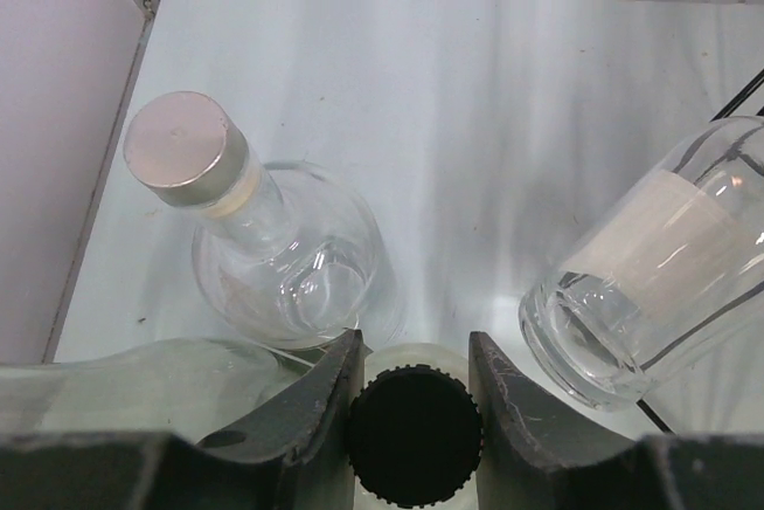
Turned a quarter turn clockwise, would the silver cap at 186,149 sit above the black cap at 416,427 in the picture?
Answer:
yes
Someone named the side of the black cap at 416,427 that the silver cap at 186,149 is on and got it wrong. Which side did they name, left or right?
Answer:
right
